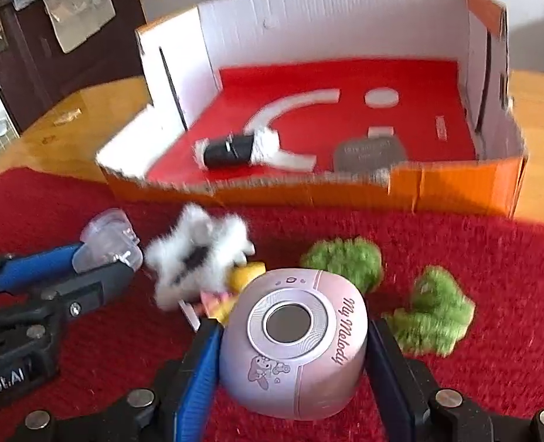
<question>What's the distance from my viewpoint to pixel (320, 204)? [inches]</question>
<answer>The depth is 7.4 inches.</answer>
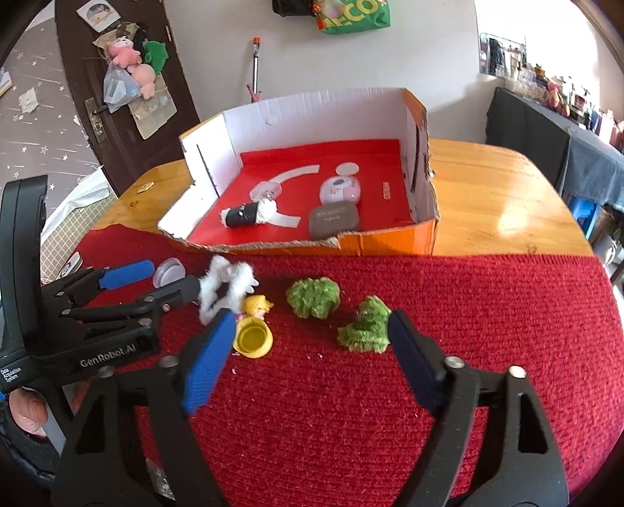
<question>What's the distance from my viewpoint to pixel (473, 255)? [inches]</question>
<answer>The depth is 7.4 inches.</answer>
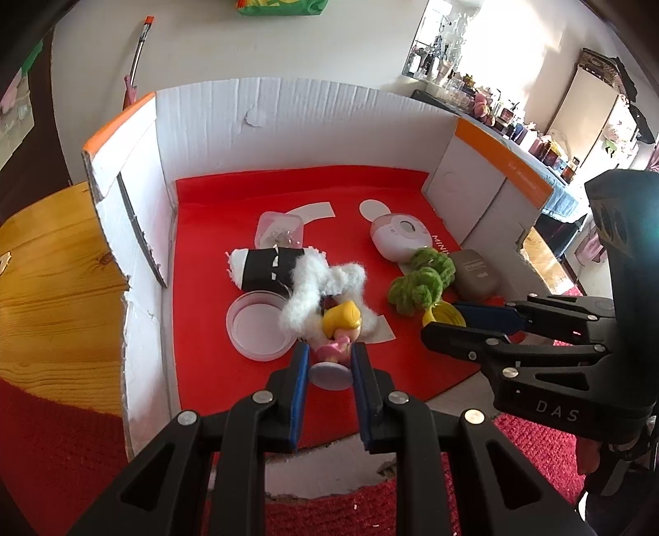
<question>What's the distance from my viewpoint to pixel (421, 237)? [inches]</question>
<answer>The depth is 7.4 inches.</answer>
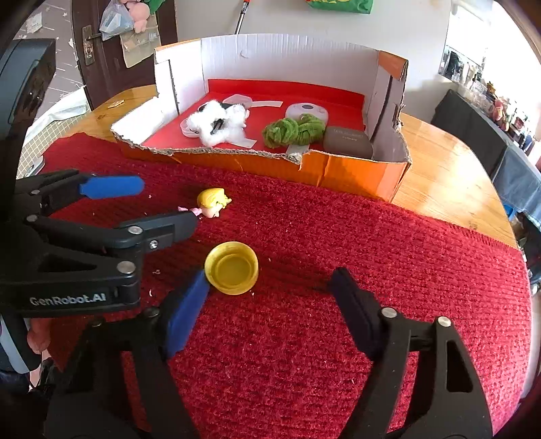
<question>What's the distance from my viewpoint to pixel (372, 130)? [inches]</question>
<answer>The depth is 8.4 inches.</answer>
